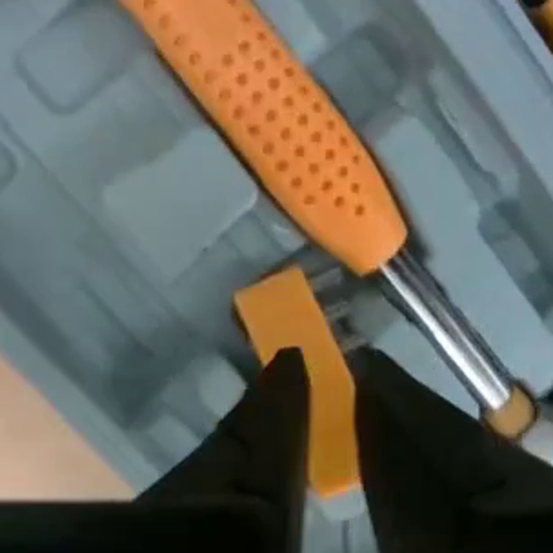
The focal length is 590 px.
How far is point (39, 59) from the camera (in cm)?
12.7
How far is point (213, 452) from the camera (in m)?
0.07
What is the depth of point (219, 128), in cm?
12.8
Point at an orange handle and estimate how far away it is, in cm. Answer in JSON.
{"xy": [262, 99], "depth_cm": 12.3}
